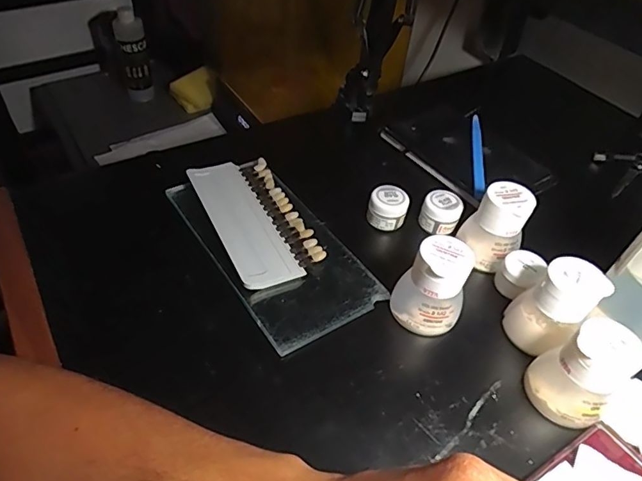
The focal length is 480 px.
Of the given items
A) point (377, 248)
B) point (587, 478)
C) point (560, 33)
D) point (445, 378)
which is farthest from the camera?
point (560, 33)

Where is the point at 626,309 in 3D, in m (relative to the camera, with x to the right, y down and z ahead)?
(0.210, 0.049, 0.346)

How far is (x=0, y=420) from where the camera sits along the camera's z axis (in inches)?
8.44

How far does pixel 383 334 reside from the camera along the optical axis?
35.4 cm

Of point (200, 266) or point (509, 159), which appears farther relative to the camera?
point (509, 159)

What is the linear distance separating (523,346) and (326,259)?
0.158 m

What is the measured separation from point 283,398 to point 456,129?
0.341 metres

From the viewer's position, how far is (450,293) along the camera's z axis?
1.110ft

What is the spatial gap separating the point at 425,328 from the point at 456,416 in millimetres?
64

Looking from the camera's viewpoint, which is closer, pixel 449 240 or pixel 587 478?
pixel 587 478

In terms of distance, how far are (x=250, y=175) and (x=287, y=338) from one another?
18.4cm

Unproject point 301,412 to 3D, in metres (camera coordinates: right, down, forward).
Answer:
(-0.013, 0.111, 0.304)

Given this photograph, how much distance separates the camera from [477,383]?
334 millimetres

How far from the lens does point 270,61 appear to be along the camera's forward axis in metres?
0.727

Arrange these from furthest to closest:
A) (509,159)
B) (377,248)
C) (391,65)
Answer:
(391,65) > (509,159) > (377,248)

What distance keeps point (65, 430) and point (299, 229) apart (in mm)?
239

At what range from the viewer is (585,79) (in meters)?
0.657

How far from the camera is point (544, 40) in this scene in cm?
66.9

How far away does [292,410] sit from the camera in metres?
0.304

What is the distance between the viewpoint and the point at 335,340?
0.344m

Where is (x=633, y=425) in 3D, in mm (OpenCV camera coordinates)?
(203, 121, 321)

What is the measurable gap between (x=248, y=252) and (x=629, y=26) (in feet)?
1.763
